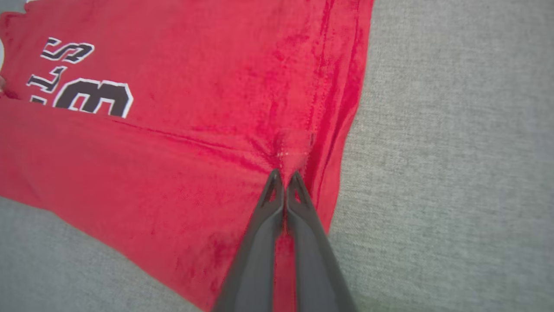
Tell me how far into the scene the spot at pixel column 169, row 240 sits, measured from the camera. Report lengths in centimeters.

11.7 cm

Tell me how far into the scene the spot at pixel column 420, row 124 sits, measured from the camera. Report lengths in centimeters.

10.6 cm

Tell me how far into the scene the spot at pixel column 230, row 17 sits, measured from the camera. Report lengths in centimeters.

15.1 cm

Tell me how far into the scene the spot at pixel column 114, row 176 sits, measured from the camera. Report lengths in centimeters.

13.6 cm

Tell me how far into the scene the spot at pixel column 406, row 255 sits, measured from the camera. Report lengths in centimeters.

9.3 cm

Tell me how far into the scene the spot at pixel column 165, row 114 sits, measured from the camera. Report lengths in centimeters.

14.1 cm

